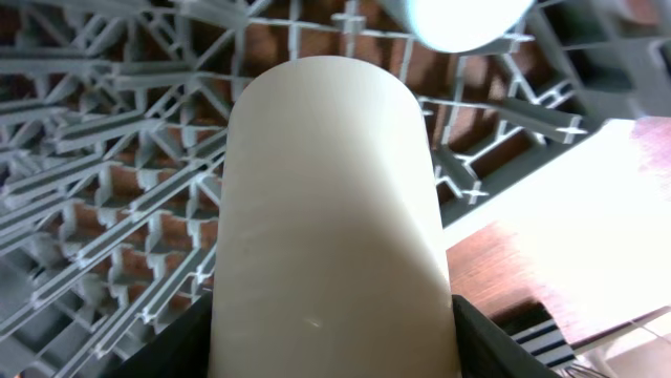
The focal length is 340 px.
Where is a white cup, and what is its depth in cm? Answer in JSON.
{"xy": [326, 210], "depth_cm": 7.5}
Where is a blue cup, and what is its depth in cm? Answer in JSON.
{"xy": [460, 16], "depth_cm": 13.3}
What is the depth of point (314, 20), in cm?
23.3
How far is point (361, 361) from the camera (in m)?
0.065
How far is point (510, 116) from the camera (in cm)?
22.1
